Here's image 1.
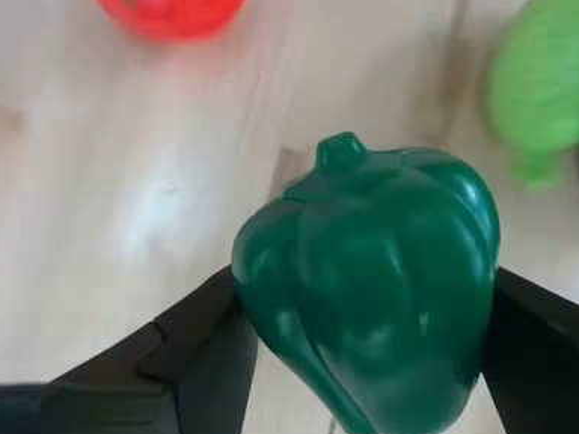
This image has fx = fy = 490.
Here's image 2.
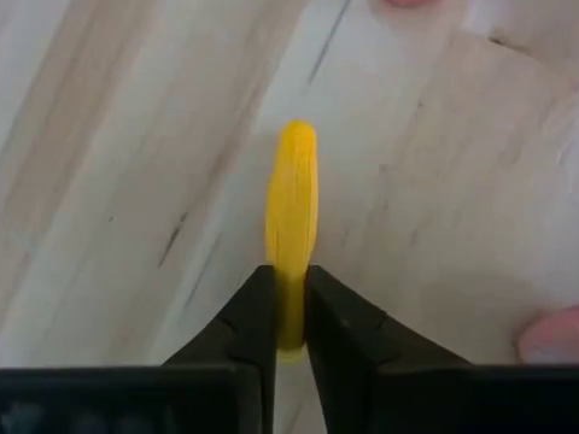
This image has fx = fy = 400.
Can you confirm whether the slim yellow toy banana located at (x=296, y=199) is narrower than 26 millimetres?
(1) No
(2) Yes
(2)
